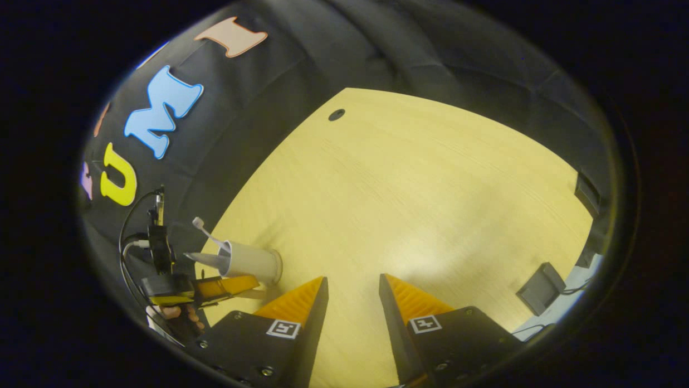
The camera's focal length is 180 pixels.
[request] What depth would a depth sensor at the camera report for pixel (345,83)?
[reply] 61 centimetres
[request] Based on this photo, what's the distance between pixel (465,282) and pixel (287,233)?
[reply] 32 centimetres
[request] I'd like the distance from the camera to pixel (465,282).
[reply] 15 centimetres
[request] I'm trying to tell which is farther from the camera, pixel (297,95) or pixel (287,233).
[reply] pixel (297,95)
